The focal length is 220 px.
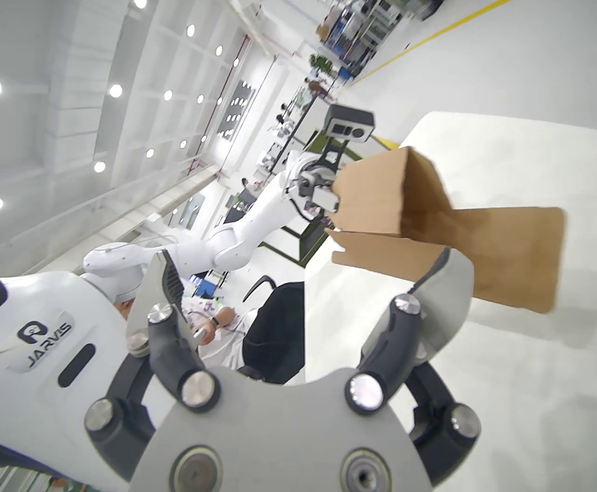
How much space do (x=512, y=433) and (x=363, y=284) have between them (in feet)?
1.015

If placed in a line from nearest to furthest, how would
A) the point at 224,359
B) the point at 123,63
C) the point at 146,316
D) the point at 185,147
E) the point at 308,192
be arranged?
1. the point at 146,316
2. the point at 308,192
3. the point at 224,359
4. the point at 123,63
5. the point at 185,147

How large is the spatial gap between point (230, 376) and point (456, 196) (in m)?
0.412

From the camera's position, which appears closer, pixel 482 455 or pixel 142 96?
pixel 482 455

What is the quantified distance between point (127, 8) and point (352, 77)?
12.966 ft

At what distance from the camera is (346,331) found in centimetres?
43.8

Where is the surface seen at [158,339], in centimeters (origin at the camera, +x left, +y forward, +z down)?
(4.4, 6.7, 3.4)

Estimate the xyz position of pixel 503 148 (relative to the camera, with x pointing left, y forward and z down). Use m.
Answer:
(-0.306, 0.310, -0.126)

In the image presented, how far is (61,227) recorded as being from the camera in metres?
3.577

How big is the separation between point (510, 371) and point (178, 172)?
653.8 cm

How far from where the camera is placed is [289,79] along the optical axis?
526.5 centimetres

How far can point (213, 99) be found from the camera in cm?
547.8

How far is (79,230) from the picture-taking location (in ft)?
12.872

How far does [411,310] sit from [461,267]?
28 mm

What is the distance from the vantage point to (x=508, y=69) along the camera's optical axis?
1.158 meters

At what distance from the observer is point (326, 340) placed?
48.4 centimetres

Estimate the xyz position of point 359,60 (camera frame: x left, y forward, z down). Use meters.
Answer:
(-1.182, 4.092, -3.307)

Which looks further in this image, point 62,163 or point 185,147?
point 185,147

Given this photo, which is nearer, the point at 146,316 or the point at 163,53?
the point at 146,316

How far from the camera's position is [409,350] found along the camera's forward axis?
6.4 cm

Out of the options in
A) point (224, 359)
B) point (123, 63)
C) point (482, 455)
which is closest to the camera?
point (482, 455)

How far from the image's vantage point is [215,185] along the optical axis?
566.5 cm

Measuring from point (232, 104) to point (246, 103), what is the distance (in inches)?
14.54
